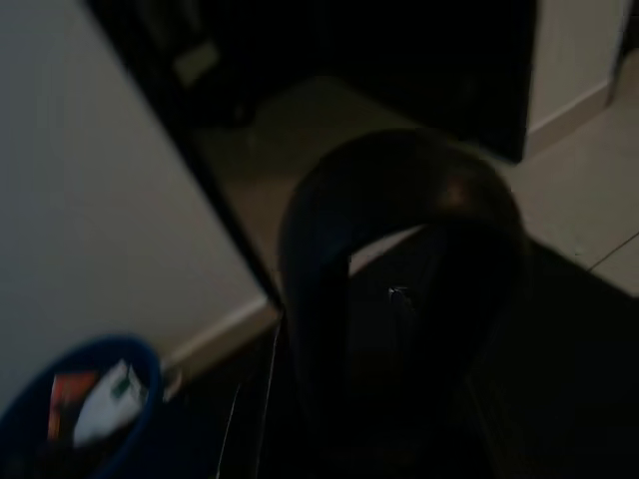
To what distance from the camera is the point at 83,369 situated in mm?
691

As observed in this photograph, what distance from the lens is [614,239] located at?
88.7cm

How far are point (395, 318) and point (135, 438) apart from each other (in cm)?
61.8

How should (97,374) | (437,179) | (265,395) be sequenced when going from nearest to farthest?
(437,179), (265,395), (97,374)

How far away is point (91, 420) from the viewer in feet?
1.96

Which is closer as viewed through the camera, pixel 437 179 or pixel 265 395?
pixel 437 179

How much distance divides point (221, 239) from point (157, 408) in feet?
0.98

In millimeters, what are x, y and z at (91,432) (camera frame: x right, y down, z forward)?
(-328, 288, 590)

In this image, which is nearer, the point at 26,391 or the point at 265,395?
the point at 265,395

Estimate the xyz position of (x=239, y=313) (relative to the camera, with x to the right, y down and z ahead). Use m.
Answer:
(-0.162, 0.164, 0.852)

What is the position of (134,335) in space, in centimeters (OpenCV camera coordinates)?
(-33.4, 18.3, 74.1)

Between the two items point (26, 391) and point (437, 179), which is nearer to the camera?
point (437, 179)

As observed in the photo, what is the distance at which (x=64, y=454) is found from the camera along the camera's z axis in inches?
23.44

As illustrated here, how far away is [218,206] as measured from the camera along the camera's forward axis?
2.456 ft

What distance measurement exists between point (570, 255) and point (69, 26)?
997 millimetres

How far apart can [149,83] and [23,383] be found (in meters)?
0.54

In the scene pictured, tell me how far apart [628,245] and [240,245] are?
0.83 meters

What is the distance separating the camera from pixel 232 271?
0.80 m

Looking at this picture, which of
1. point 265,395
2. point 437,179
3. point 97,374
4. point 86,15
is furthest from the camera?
point 97,374

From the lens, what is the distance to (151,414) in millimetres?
610

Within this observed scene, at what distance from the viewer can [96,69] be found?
1.744 feet

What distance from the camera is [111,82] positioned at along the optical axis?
548 mm

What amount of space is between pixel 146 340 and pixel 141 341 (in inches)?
1.95
